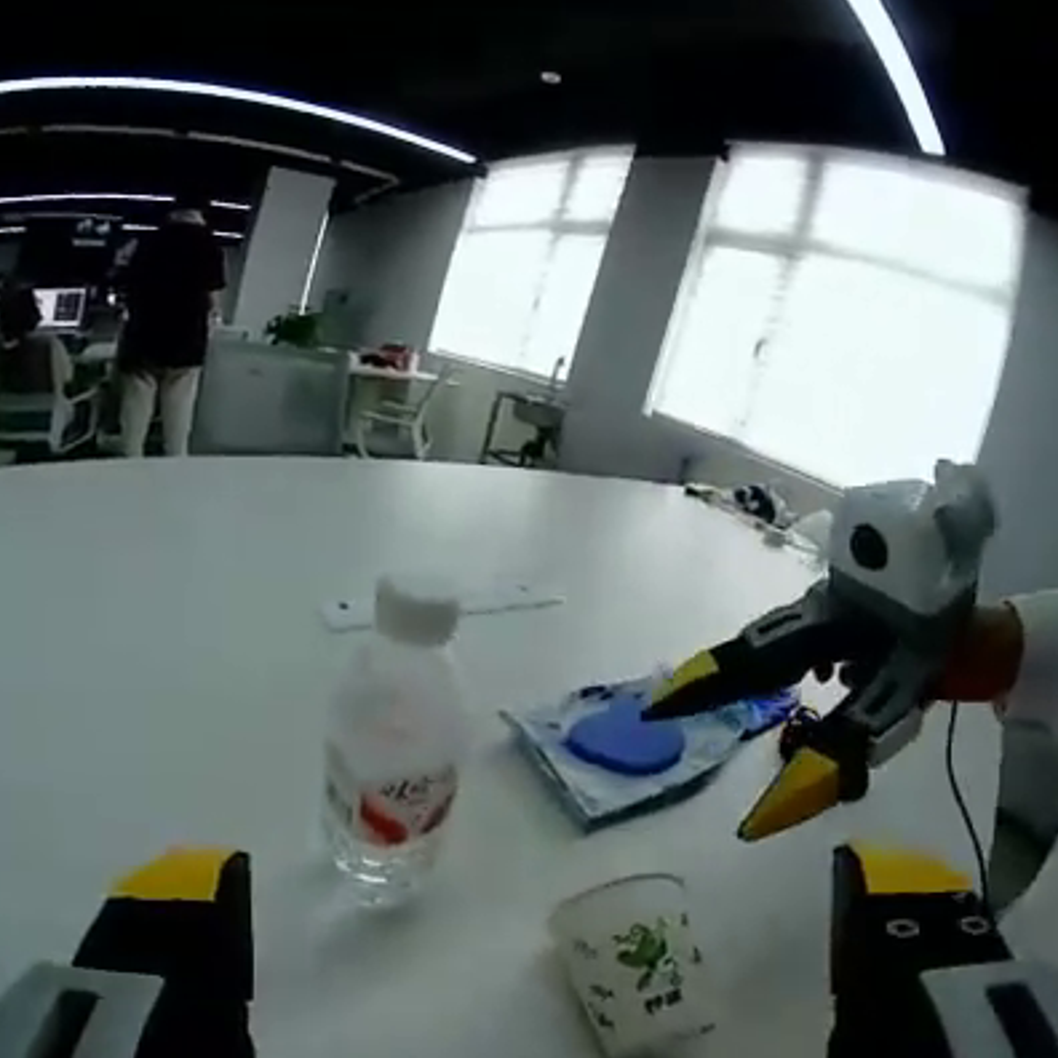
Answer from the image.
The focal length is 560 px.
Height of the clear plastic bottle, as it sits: 176 mm
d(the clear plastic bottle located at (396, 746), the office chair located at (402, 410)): 3188 mm
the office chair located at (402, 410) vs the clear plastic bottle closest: the clear plastic bottle
